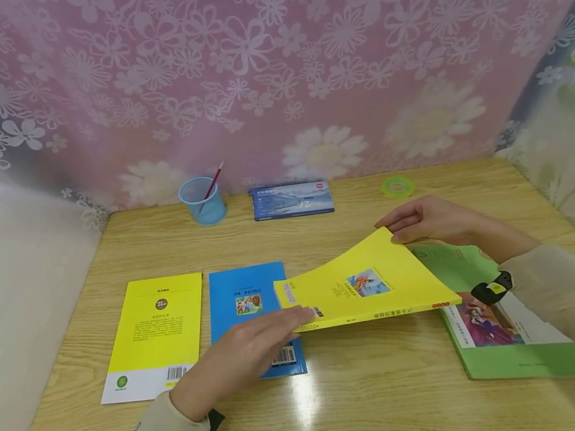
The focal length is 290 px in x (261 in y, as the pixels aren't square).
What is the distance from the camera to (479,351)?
45.2 centimetres

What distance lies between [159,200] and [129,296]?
10.92 inches

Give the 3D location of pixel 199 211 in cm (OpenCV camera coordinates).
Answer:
(-21.0, -1.1, 66.9)

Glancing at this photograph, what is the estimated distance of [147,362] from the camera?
1.570ft

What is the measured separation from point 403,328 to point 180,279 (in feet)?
1.403

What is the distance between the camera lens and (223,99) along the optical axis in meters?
0.492

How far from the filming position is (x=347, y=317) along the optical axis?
401 mm

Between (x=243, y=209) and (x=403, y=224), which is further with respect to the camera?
(x=243, y=209)

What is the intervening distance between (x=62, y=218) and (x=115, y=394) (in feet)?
1.237

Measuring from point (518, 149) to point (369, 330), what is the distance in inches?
21.74

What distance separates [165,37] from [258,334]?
0.469 metres

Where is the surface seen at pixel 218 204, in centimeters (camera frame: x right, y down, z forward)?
(-17.0, -3.1, 69.3)

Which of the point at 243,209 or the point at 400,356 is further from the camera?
the point at 243,209

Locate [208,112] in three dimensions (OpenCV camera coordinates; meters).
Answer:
(-0.145, -0.209, 0.513)

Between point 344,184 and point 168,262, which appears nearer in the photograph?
point 168,262

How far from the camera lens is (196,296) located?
55.5 centimetres

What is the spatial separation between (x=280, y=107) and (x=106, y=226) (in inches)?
22.11

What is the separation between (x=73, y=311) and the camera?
559 millimetres

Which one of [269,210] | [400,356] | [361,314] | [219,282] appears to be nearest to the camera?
[361,314]

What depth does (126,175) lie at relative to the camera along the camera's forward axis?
24.78 inches

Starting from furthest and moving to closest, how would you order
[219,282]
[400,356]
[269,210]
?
[269,210]
[219,282]
[400,356]

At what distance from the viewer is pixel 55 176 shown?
558 millimetres

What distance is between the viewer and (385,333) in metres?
0.495
